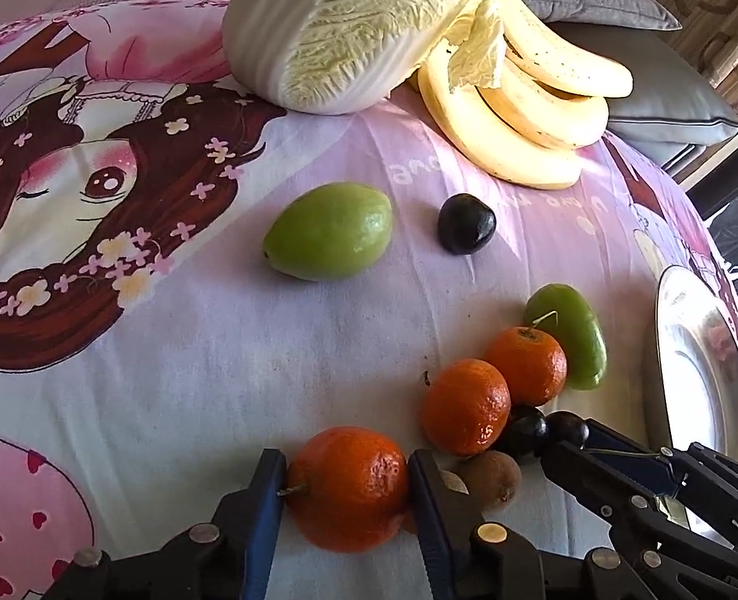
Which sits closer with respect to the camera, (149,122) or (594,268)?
(149,122)

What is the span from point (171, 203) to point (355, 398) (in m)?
0.117

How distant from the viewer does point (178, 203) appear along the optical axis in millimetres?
156

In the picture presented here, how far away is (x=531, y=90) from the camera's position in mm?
207

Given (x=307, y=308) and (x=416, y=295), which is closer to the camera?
(x=307, y=308)

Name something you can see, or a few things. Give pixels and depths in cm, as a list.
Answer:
- mandarin (350, 487): 9.6 cm
- printed bedsheet (154, 369): 12.2 cm

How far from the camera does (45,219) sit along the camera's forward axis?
0.430 feet

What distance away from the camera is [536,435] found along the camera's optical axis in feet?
0.469

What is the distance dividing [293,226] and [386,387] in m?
0.071

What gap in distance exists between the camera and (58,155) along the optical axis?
0.475 ft

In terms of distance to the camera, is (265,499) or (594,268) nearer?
(265,499)

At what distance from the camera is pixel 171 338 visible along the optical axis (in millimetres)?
129

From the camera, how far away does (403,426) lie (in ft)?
0.471

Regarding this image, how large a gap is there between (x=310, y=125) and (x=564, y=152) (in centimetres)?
18.9

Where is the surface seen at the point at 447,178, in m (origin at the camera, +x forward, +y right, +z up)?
(0.218, 0.046, 0.072)

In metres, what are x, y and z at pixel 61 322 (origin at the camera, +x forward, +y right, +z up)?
(0.116, -0.117, -0.004)

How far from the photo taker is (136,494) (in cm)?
9.9
